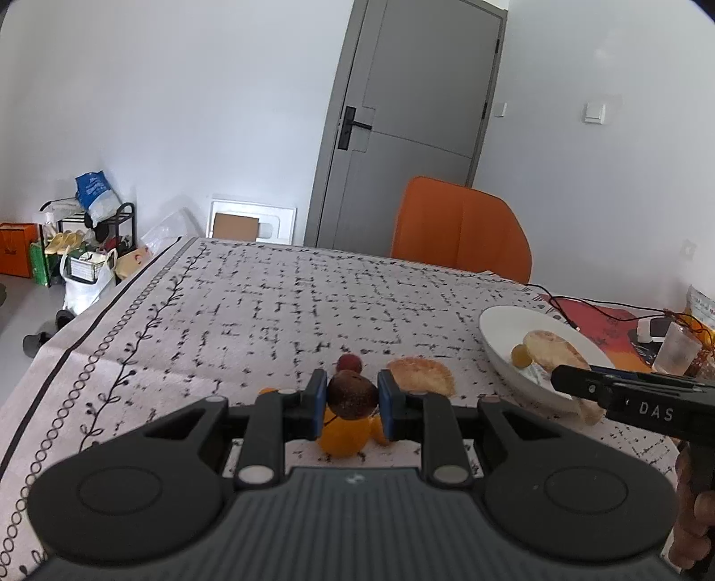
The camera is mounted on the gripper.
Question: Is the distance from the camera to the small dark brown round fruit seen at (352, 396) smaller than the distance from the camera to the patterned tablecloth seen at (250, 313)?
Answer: Yes.

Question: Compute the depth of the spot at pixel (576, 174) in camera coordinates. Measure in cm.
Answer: Approximately 102.0 cm.

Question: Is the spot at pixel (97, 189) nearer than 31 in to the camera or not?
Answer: No.

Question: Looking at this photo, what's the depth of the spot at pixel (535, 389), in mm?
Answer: 276 mm from the camera.

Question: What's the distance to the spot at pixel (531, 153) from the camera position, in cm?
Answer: It's roughly 128.2 cm from the lens.

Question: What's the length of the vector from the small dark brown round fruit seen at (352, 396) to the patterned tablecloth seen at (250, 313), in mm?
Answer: About 252 mm, straight-line.

